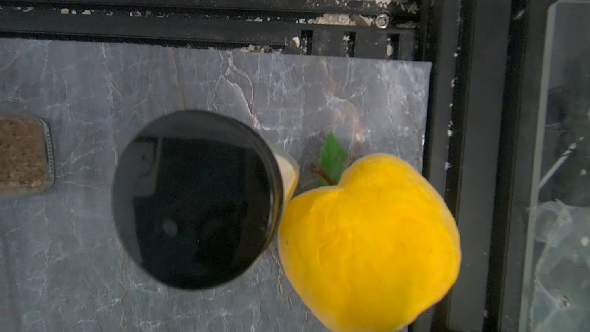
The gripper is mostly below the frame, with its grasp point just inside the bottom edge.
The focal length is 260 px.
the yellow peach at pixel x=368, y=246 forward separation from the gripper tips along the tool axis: 1.4 cm
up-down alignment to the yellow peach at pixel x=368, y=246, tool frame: Up 2.1 cm
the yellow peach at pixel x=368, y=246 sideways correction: Right 3.0 cm
